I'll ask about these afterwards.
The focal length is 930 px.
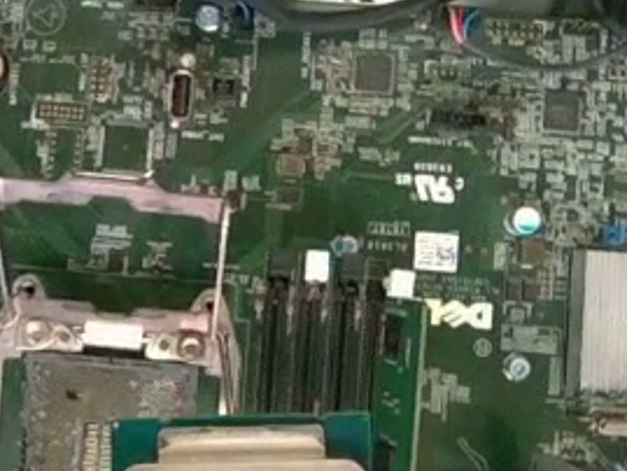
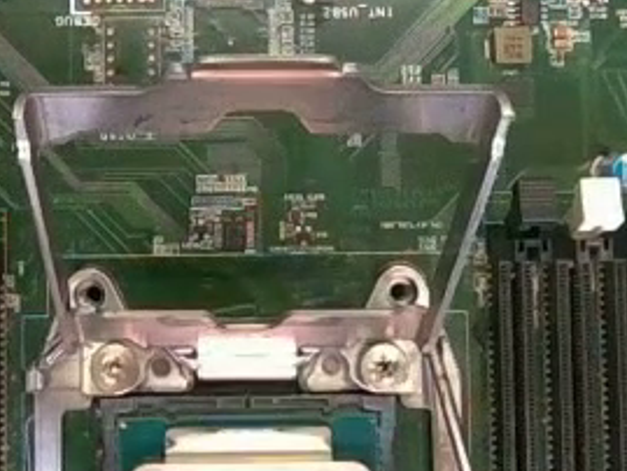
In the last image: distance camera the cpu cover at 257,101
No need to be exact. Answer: It's 0.11 m away.
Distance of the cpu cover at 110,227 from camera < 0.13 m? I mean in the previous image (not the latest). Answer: nope
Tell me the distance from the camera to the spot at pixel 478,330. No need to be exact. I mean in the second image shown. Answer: Somewhere near 0.17 m.
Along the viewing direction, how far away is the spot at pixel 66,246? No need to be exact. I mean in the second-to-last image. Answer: Close to 0.27 m.
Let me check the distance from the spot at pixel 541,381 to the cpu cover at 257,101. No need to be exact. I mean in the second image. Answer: Estimated: 0.09 m.
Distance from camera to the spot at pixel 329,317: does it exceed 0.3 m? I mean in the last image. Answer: nope
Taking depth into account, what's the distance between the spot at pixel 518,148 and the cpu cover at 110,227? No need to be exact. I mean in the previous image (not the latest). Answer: ~0.13 m
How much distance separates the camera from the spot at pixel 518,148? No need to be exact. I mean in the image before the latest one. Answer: Close to 0.29 m.
